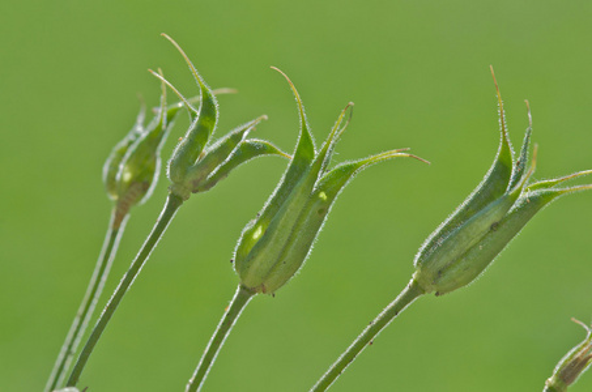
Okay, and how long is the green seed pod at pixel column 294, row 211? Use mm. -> 27
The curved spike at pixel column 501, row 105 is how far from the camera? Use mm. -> 176
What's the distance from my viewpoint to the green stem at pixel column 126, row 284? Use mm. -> 185
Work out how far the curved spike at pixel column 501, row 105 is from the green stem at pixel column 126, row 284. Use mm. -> 55
